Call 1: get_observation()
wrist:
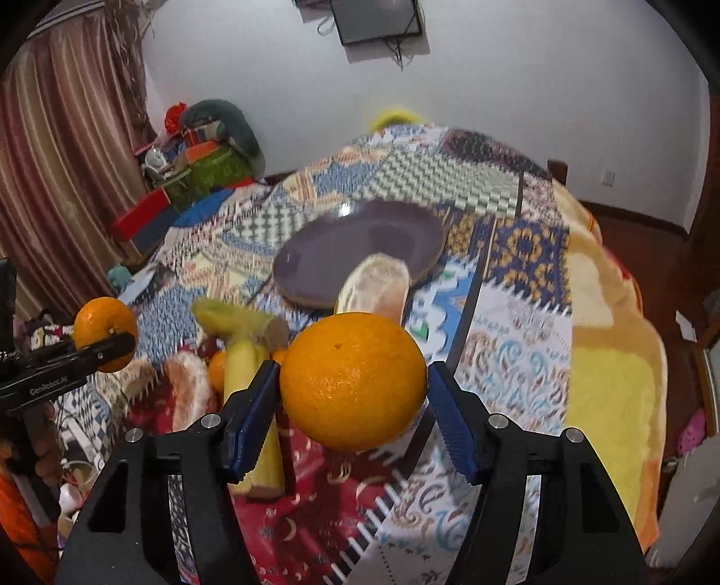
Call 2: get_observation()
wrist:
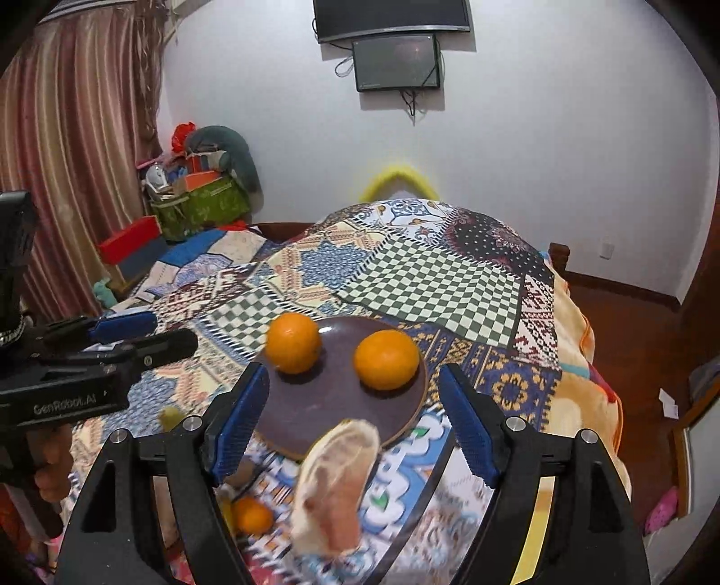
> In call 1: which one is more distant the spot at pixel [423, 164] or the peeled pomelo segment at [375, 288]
the spot at pixel [423, 164]
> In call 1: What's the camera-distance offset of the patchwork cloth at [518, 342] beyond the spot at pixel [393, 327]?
approx. 2.8 inches
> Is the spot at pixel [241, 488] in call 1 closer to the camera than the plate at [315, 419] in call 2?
yes
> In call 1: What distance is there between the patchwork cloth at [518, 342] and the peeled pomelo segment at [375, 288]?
approx. 4.8 inches
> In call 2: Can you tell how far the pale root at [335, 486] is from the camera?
approx. 6.6 inches
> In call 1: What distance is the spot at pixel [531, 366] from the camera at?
approx. 6.9 inches
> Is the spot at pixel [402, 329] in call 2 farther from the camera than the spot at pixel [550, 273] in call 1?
yes
